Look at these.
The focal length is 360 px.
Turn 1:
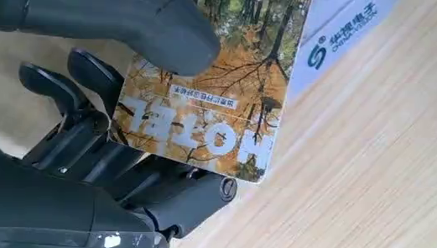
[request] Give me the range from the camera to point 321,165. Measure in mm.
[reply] 200 mm
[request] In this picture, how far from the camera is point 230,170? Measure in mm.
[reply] 121 mm
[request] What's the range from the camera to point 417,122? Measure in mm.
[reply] 207 mm
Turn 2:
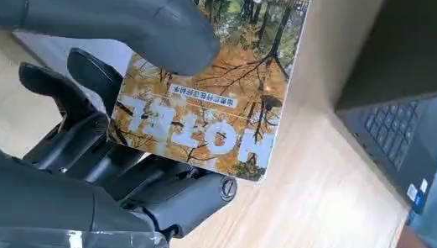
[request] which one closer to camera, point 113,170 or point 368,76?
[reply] point 113,170
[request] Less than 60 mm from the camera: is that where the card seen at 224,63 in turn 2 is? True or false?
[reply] false
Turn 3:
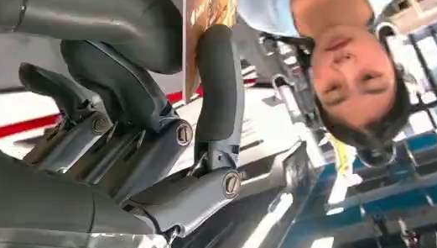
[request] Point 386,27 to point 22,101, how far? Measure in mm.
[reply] 3167 mm
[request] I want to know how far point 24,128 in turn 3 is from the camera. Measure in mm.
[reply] 1382 mm
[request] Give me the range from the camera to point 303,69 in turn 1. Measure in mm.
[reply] 156 mm
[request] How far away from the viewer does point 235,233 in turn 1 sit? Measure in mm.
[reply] 203 mm
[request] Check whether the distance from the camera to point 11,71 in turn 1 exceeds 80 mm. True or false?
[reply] true
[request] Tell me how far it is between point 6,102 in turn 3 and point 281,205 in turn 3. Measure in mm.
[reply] 3435 mm
